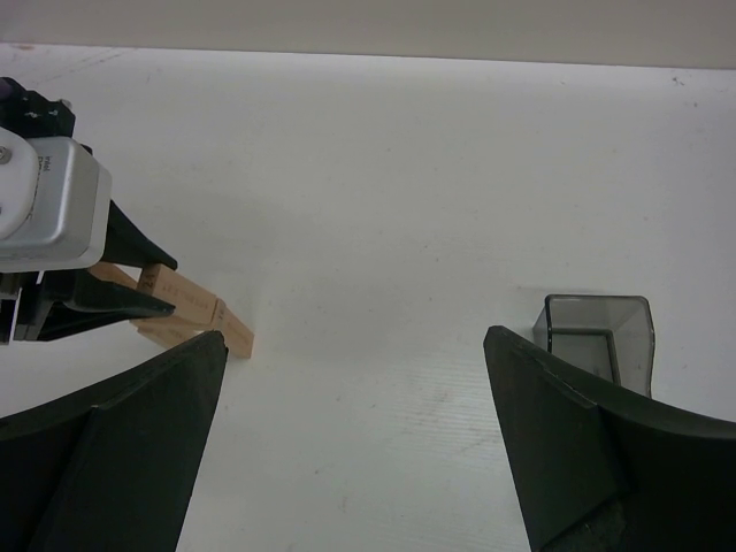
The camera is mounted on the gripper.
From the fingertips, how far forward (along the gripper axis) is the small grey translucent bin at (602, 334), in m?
0.144 meters ahead.

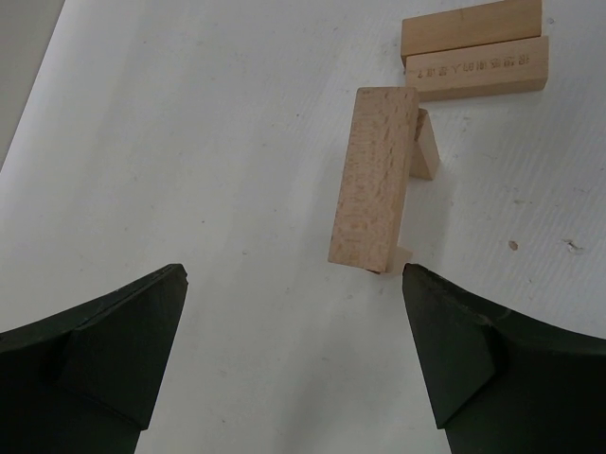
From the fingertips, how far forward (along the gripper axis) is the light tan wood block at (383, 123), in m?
0.046 meters ahead.

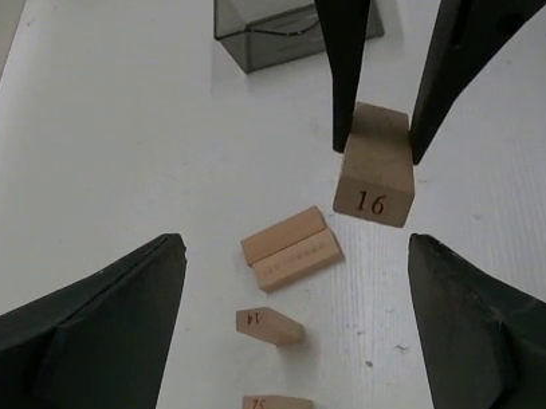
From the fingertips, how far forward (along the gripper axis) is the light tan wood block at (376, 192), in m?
0.024 meters ahead.

